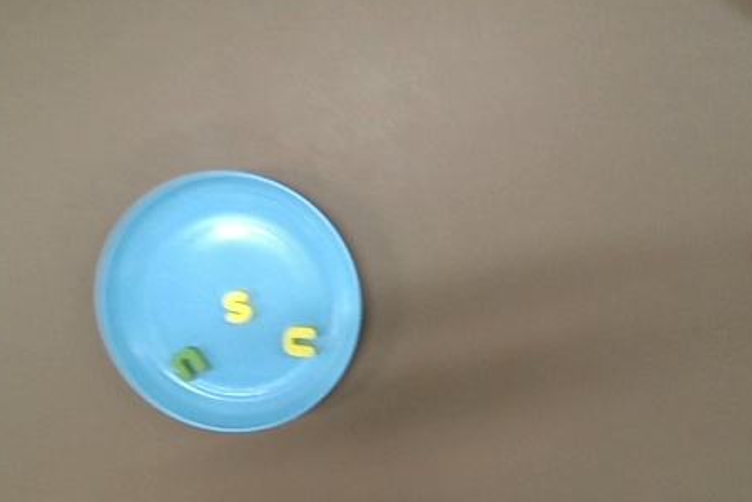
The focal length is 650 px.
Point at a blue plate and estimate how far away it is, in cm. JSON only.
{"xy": [221, 261], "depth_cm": 49.4}
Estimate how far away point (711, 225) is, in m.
0.486
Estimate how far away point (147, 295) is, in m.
0.498
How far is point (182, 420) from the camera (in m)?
0.497
